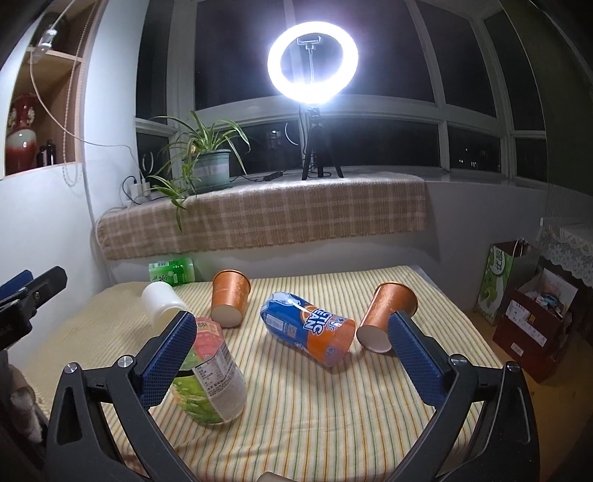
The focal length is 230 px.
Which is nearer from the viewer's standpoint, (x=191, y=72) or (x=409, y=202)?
(x=409, y=202)

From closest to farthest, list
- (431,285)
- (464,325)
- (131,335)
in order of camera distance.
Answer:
(464,325) → (131,335) → (431,285)

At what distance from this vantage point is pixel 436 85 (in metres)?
0.952

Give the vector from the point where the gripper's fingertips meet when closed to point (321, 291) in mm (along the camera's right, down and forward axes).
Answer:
(56, 50, 300)

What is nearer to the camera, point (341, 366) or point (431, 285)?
point (341, 366)

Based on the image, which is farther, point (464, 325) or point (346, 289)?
point (346, 289)

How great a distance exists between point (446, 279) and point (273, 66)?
0.799 meters

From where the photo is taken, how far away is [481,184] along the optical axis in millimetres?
453

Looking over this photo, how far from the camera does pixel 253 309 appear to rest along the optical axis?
1.285 ft

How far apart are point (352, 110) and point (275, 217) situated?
980 mm

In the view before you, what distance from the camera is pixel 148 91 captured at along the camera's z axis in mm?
827

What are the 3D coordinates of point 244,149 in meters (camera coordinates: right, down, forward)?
(-0.267, -0.542, 1.176)

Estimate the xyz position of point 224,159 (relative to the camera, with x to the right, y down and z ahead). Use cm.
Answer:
(-19.4, -25.0, 60.5)

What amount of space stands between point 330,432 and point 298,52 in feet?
2.604

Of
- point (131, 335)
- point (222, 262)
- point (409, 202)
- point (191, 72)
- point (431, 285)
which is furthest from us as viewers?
point (191, 72)

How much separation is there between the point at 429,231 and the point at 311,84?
1.604 feet

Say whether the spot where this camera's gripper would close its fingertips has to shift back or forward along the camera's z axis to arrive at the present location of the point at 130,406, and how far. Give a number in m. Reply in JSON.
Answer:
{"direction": "back", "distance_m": 0.089}

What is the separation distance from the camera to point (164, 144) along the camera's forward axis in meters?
1.009

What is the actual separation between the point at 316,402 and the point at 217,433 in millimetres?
114

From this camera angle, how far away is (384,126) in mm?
1112

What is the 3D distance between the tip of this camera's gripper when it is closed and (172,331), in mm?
69

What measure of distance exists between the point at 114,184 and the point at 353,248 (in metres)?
0.800

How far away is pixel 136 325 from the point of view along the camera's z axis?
34.4 cm

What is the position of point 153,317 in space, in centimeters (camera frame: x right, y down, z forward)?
(-20.7, 10.7, 28.5)

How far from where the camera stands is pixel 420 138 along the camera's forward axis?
3.681 ft

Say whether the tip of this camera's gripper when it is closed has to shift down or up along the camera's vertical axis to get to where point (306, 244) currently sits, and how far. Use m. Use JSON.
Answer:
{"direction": "up", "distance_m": 0.040}

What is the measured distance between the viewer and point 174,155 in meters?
1.083
